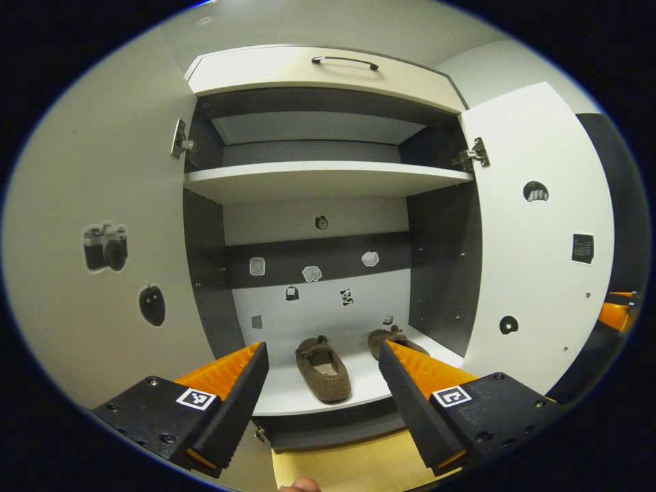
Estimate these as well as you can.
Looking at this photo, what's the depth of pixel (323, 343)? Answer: about 41.2 cm
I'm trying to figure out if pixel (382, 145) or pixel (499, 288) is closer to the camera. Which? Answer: pixel (499, 288)
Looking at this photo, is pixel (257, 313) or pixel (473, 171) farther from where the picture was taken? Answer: pixel (257, 313)
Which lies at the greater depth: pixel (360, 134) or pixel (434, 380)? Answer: pixel (360, 134)
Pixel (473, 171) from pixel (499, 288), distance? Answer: about 24.2 cm
